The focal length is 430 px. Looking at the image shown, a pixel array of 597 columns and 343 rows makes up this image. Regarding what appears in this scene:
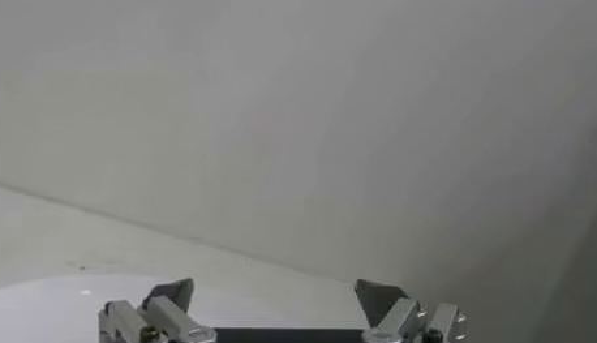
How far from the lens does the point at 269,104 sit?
1.699 ft

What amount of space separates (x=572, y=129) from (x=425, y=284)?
248 mm

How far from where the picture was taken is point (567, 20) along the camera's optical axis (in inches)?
19.72

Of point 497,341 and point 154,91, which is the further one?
point 497,341

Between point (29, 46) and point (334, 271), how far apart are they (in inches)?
18.99

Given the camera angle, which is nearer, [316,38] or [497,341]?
[316,38]

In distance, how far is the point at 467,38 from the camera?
504mm

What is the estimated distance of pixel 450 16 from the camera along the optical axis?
500 mm

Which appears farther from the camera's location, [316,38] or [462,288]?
[462,288]

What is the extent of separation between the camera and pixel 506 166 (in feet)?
1.74

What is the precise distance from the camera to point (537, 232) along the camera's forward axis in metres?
0.54

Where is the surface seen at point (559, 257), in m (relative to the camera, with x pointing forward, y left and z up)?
(0.548, -0.317, -0.106)

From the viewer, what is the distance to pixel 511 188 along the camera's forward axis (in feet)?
1.75

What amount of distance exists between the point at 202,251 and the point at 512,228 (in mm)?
382

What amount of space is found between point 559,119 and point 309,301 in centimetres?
35.4

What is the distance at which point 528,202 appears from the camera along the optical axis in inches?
21.14

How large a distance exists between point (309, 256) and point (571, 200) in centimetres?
31.8

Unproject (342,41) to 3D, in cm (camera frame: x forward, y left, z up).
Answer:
(50.5, -4.9, 15.0)

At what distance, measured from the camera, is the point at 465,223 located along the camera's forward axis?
0.54 meters

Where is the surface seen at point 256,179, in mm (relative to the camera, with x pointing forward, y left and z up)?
(534, 54, -10)

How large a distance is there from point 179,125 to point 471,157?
0.35 meters
